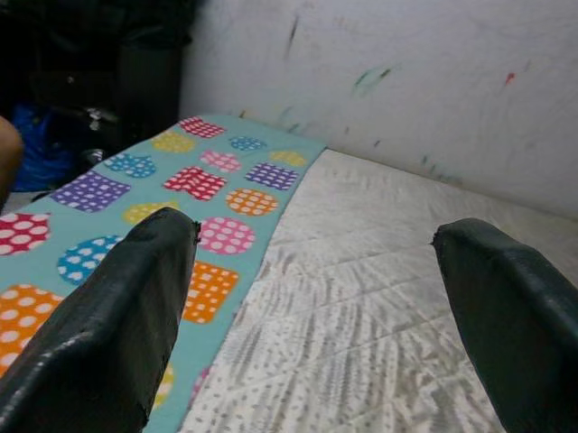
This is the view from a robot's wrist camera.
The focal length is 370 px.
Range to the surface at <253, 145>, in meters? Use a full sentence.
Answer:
The z-distance from the camera to the surface at <253, 145> is 1.165 m.
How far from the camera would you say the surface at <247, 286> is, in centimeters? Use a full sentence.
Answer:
The camera sees the surface at <247, 286> at a depth of 63.3 cm.
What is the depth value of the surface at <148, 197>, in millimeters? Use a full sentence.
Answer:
In this image, the depth of the surface at <148, 197> is roughly 808 mm.
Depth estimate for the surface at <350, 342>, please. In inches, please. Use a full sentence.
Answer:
Looking through the camera, the surface at <350, 342> is about 22.5 in away.
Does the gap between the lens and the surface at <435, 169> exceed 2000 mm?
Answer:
no
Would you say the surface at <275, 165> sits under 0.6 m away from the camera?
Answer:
no
